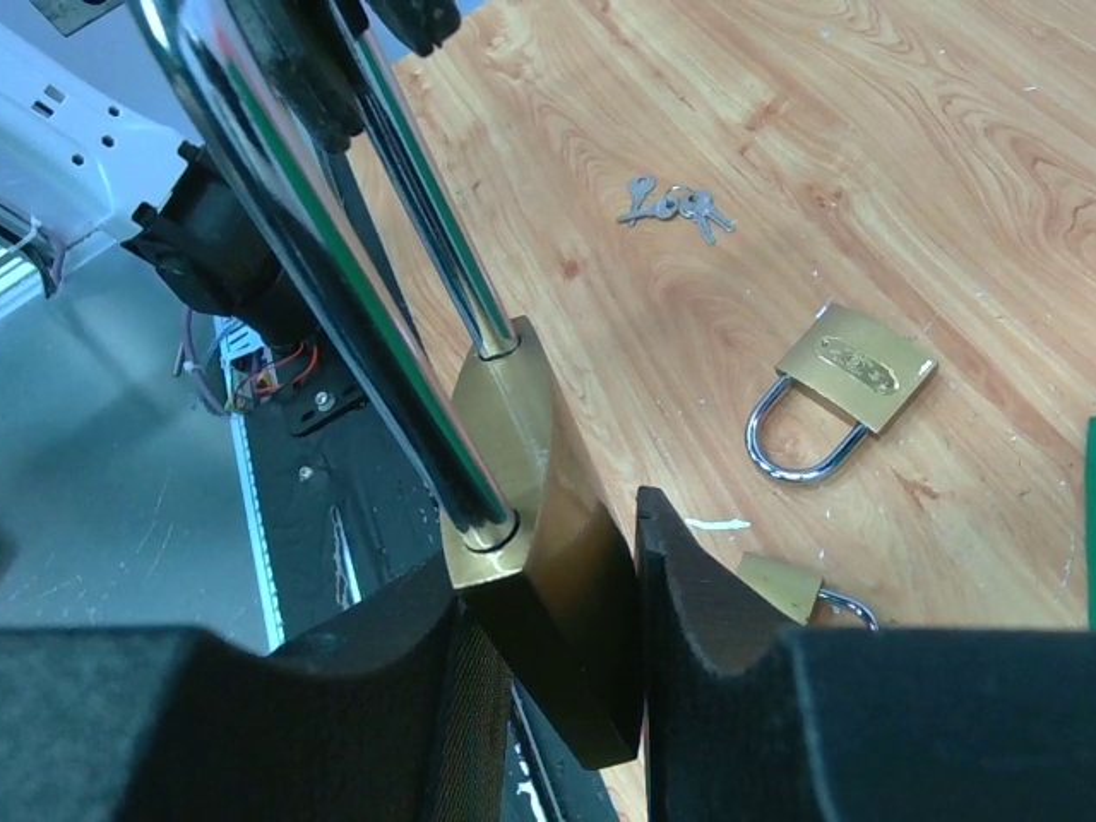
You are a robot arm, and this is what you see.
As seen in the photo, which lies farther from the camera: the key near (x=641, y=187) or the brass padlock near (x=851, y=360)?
It would be the key.
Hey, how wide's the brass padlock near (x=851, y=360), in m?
It measures about 0.06 meters.
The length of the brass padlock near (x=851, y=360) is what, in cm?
Maybe 10 centimeters.
